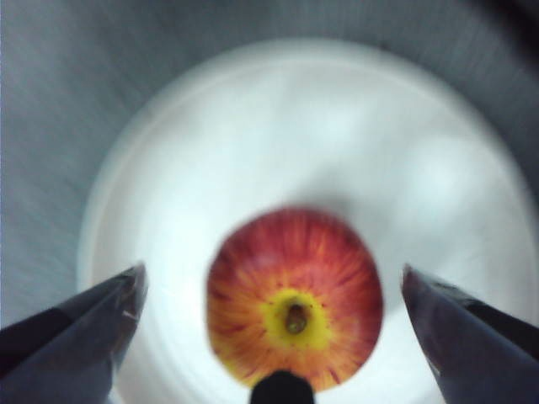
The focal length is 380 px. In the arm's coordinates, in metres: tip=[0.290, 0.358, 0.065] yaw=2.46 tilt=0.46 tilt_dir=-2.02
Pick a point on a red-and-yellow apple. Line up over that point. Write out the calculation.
Red-and-yellow apple: at (294, 294)
Where the gripper would land: (275, 274)
Gap right in the picture ≈ 0.007 m
Gap up in the picture ≈ -0.006 m
Picture right, in the arm's axes = (cos(yaw), sin(yaw)) = (cos(2.46), sin(2.46)) = (-0.777, 0.630)
Picture up, in the arm's axes = (-sin(yaw), cos(yaw)) = (-0.630, -0.777)
Move = gap right × picture right + gap up × picture up = 0.007 × (-0.777, 0.630) + (-0.006) × (-0.630, -0.777) = (-0.002, 0.009) m
Goal = tip + move = (0.290, 0.358) + (-0.002, 0.009) = (0.288, 0.367) m
Distance to move = √((-0.002)² + 0.009²) = 0.009 m
Lined up before the move (within 0.02 m)? 0.009 < 0.02, so yes
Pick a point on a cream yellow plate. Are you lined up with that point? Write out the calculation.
Cream yellow plate: at (168, 167)
Where the gripper would land: (275, 274)
Gap right in the picture ≈ -0.061 m
Gap up in the picture ≈ 0.047 m
Picture right, in the arm's axes = (cos(yaw), sin(yaw)) = (cos(2.46), sin(2.46)) = (-0.777, 0.630)
Picture up, in the arm's axes = (-sin(yaw), cos(yaw)) = (-0.630, -0.777)
Move = gap right × picture right + gap up × picture up = -0.061 × (-0.777, 0.630) + 0.047 × (-0.630, -0.777) = (0.018, -0.075) m
Goal = tip + move = (0.290, 0.358) + (0.018, -0.075) = (0.308, 0.283) m
Distance to move = √(0.018² + (-0.075)²) = 0.077 m
Lined up (within 0.02 m)? 0.077 ≥ 0.02, so no
